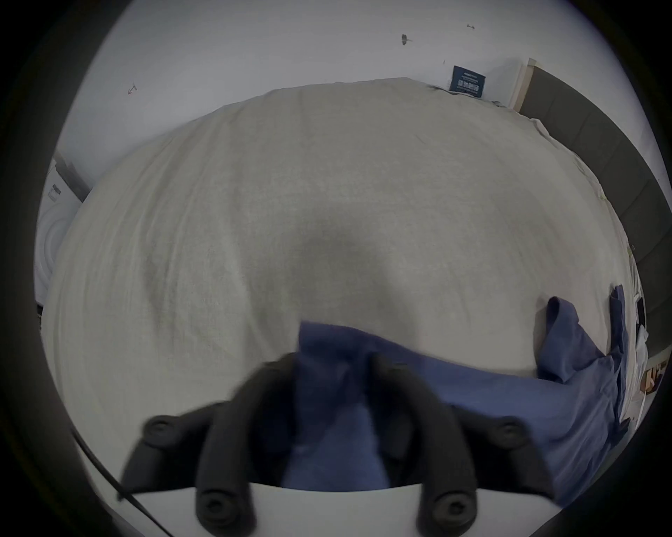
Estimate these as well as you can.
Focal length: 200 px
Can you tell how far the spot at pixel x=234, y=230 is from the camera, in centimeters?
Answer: It's 15.6 centimeters away.
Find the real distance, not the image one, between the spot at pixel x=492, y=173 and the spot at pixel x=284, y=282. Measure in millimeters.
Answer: Roughly 280 millimeters in a straight line.
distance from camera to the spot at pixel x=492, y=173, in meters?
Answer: Close to 0.188 meters.
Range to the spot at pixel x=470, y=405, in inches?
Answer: Its depth is about 3.6 inches.
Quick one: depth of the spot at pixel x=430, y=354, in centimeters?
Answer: I'd estimate 11.0 centimeters.
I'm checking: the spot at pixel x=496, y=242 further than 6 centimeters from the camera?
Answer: Yes.
